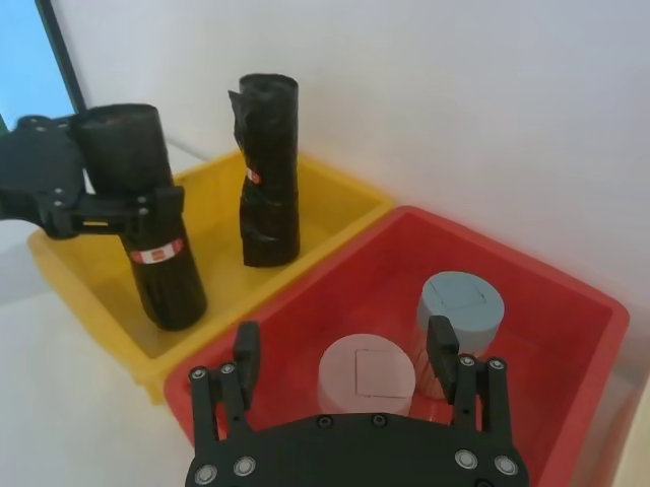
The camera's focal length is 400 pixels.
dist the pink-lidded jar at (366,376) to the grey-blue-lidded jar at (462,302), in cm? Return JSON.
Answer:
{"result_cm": 8.0}
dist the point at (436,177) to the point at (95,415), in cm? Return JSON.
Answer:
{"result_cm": 30.5}
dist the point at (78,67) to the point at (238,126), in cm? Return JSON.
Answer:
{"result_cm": 54.5}
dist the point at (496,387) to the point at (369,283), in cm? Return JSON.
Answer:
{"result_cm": 19.5}
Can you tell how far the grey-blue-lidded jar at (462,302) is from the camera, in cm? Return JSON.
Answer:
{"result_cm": 23.8}
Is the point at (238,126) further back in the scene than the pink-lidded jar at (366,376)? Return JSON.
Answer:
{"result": true}
